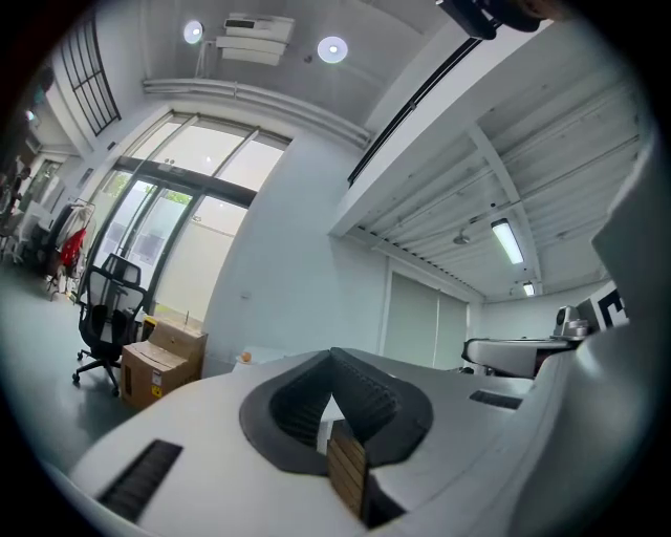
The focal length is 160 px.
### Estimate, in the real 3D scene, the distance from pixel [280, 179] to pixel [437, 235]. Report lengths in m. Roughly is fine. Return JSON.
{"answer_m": 2.5}

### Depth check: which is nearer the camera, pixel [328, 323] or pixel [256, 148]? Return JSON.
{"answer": "pixel [328, 323]"}

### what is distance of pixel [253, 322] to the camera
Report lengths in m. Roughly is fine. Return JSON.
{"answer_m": 1.6}

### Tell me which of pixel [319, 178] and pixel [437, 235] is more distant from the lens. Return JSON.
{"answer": "pixel [319, 178]"}

